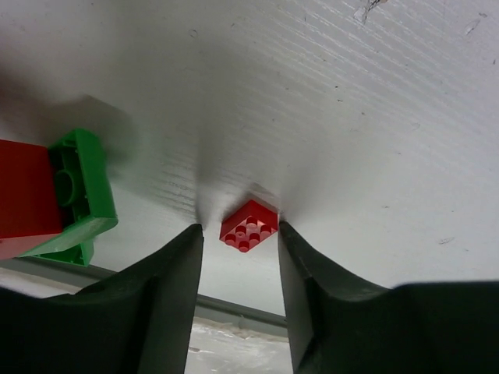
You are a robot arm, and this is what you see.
Query: Estimate the actual length of the red lego at pixel [253, 222]. Report lengths in m.
Result: 0.025
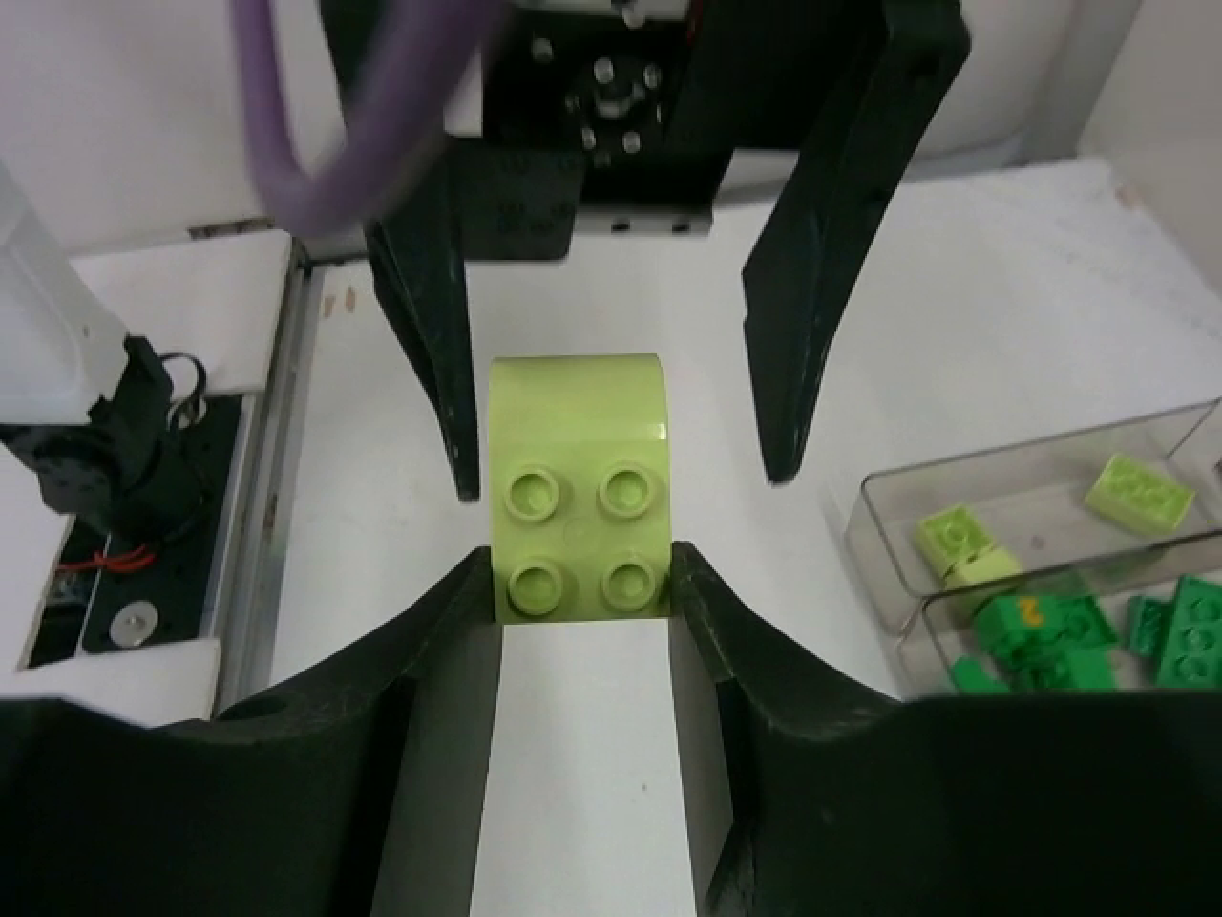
Query: Estimate the actual length of the yellow-green lego at pixel [579, 430]. Report lengths in m.
Result: 0.049
